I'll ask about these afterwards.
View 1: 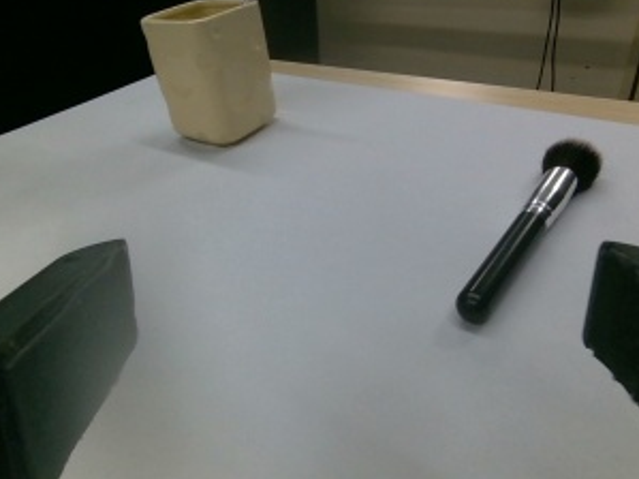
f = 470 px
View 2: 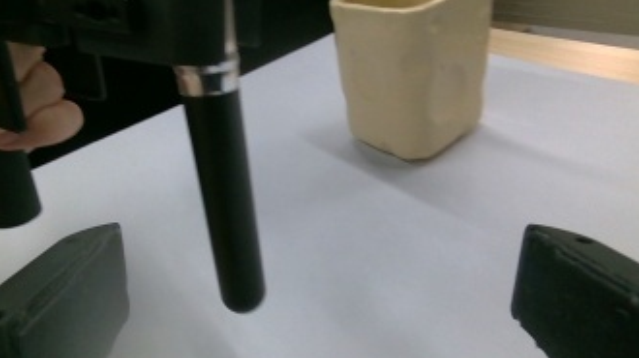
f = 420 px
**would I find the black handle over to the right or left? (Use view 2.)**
left

